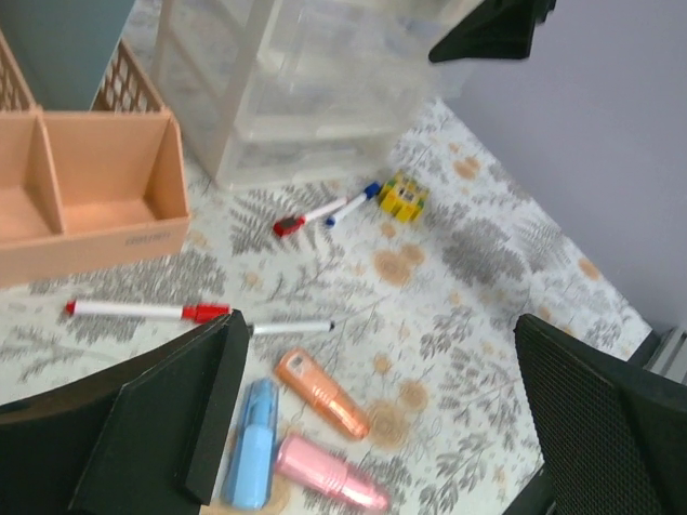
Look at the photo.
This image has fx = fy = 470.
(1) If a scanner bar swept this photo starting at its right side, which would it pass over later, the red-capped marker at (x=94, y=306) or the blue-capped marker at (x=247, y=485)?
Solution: the red-capped marker
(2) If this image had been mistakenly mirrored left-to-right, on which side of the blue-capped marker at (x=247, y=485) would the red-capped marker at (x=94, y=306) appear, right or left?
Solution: right
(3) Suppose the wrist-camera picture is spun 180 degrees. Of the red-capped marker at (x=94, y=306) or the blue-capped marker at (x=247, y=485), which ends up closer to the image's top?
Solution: the blue-capped marker
